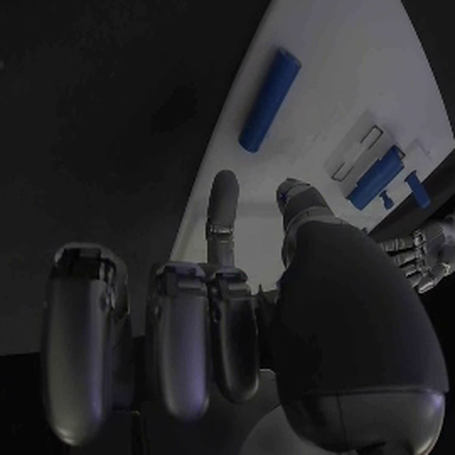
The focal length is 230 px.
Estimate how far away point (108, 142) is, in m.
0.112
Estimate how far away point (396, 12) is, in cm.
10.2
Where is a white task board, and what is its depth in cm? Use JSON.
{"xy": [336, 9], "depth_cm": 9.6}
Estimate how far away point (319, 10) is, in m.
0.095
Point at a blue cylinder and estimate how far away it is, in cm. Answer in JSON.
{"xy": [285, 68], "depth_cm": 10.2}
